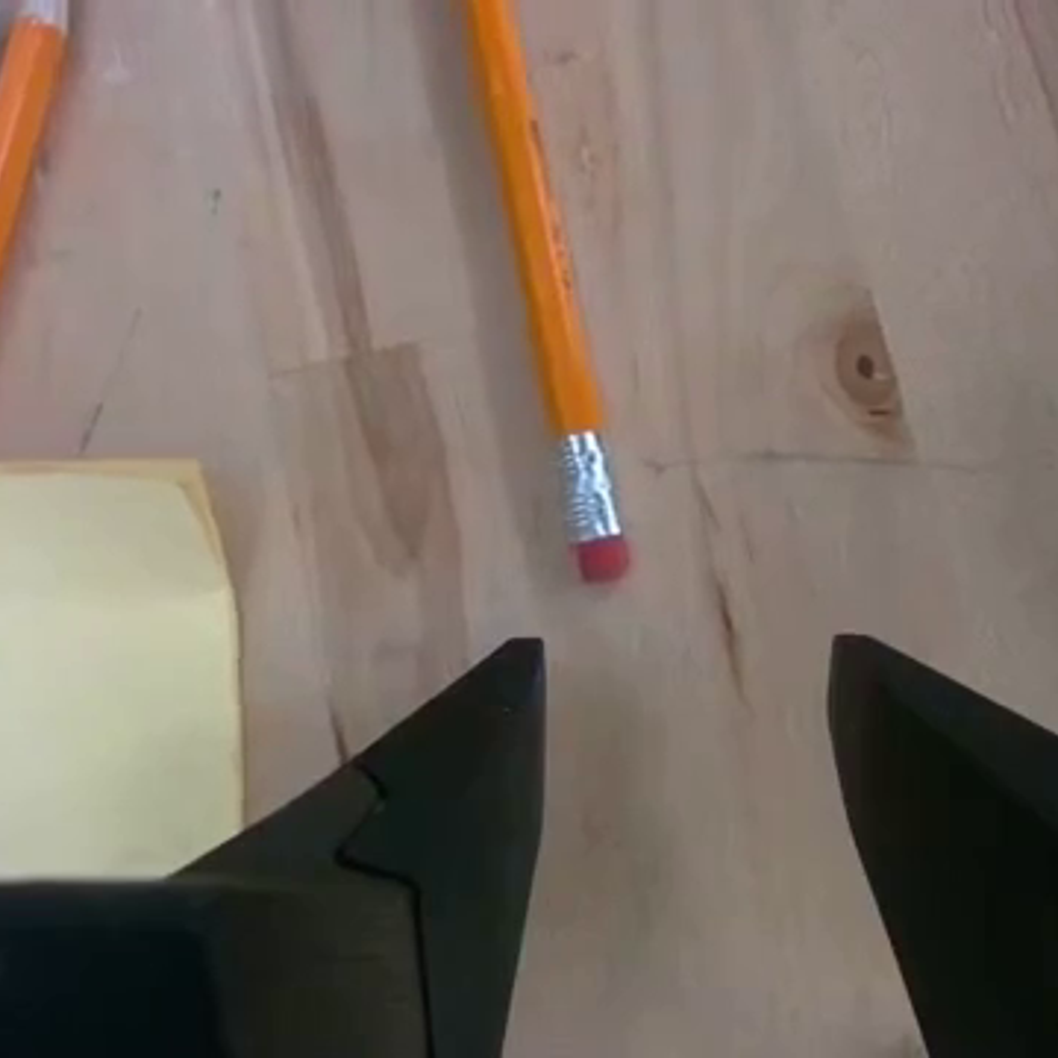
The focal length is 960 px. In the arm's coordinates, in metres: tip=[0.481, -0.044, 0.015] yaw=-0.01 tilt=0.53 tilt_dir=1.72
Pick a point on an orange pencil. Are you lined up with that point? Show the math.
Orange pencil: pixel (595, 542)
Going straight down, the gripper lands at: (708, 690)
Offset right in the picture ≈ -0.015 m
Offset up in the picture ≈ 0.020 m
Picture right, in the arm's axes = (cos(yaw), sin(yaw)) = (cos(-0.01), sin(-0.01)) = (1.000, -0.010)
Picture up, in the arm's axes = (-sin(yaw), cos(yaw)) = (0.010, 1.000)
Move = offset right * picture right + offset up * picture up = -0.015 * (1.000, -0.010) + 0.020 * (0.010, 1.000) = (-0.015, 0.020) m
Goal = tip + move = (0.481, -0.044) + (-0.015, 0.020) = (0.466, -0.024) m
Length of the move = sqrt((-0.015)^2 + 0.020^2) = 0.025 m
Lined up (within 0.02 m)? 0.025 >= 0.02, so no
